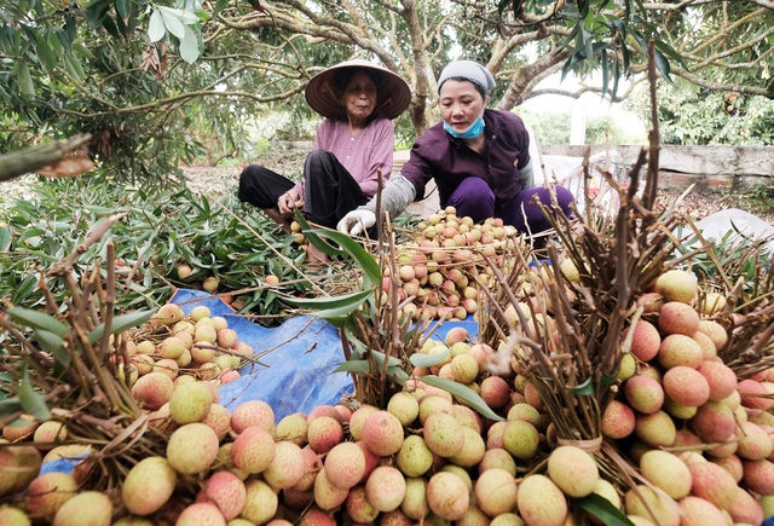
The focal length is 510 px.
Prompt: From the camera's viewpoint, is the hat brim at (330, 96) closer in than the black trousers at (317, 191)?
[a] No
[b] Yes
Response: [a]

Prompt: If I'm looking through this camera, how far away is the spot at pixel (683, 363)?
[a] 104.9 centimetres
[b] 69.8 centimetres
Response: [b]

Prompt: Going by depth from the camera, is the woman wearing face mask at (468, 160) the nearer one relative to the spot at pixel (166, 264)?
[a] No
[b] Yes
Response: [a]

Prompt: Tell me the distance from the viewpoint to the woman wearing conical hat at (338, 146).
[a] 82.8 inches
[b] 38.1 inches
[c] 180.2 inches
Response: [a]

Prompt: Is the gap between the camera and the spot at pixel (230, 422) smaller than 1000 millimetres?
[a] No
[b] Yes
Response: [b]

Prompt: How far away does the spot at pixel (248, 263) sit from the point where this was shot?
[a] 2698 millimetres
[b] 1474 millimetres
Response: [b]

